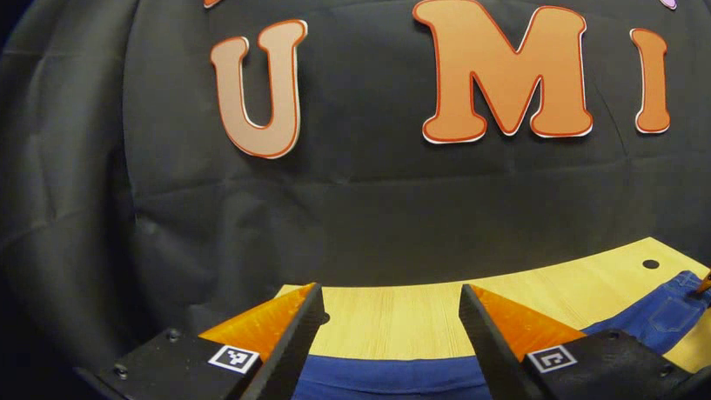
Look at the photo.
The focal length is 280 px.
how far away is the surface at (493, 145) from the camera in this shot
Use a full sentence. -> The surface at (493, 145) lies at roughly 49 cm from the camera.
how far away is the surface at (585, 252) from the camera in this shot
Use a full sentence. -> The surface at (585, 252) lies at roughly 60 cm from the camera.
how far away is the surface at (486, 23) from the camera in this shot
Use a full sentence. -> The surface at (486, 23) lies at roughly 39 cm from the camera.
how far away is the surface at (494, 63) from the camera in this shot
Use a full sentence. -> The surface at (494, 63) lies at roughly 42 cm from the camera.
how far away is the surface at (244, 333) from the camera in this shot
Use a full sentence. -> The surface at (244, 333) lies at roughly 10 cm from the camera.
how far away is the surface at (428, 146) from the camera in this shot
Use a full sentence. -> The surface at (428, 146) lies at roughly 52 cm from the camera.
